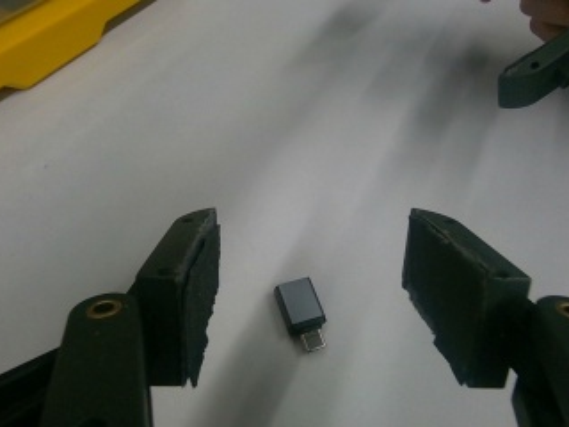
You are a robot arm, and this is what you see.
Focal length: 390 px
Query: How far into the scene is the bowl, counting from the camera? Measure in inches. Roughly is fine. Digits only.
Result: no bowl in view
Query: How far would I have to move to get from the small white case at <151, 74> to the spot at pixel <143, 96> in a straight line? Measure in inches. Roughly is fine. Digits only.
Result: no small white case in view
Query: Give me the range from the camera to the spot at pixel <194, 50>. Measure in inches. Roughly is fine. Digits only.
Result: 9
